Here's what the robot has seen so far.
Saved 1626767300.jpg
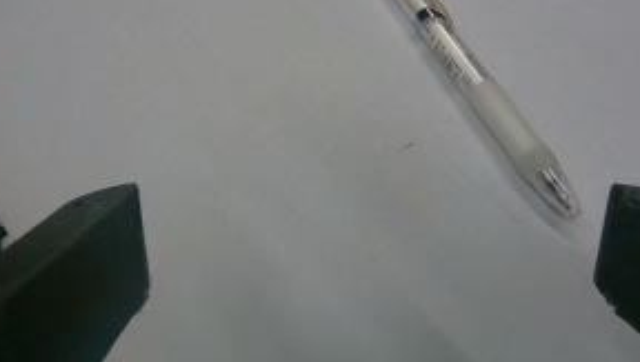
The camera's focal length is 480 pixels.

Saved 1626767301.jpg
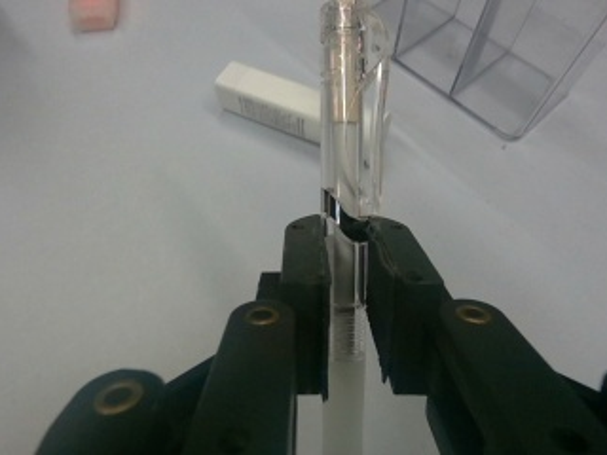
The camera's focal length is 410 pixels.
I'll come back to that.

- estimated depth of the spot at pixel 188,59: 24.4 cm.
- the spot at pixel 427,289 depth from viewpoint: 7.4 cm.
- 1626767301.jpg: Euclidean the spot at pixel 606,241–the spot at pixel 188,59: 24.0 cm.
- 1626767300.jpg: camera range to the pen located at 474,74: 17.9 cm.
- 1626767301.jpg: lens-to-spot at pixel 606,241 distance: 18.7 cm.
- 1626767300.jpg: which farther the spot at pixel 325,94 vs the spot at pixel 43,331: The spot at pixel 325,94.
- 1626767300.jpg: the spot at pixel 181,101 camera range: 19.0 cm.
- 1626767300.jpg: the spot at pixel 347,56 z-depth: 19.4 cm.
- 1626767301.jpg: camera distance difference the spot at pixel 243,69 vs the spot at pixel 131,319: 3.8 cm.
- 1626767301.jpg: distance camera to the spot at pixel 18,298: 17.8 cm.
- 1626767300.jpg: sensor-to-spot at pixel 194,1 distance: 22.0 cm.
